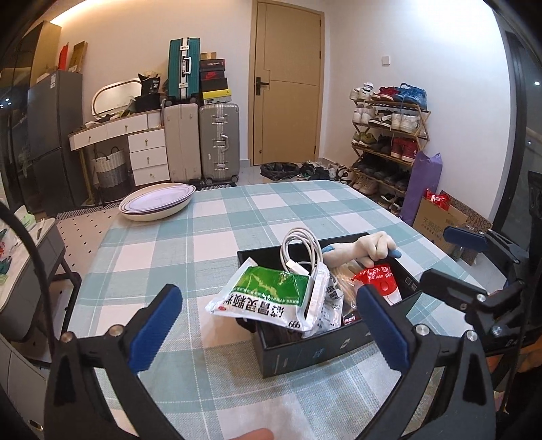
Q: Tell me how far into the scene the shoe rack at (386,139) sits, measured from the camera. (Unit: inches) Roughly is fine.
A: around 55 inches
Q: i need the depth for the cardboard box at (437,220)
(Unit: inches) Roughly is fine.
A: around 37 inches
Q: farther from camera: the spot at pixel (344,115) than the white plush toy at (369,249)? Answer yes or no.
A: yes
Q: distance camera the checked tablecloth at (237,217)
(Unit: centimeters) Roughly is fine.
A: around 44 centimeters
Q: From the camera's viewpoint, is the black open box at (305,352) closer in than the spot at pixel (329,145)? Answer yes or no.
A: yes
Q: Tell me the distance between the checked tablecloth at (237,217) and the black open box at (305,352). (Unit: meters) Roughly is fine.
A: around 0.33 meters
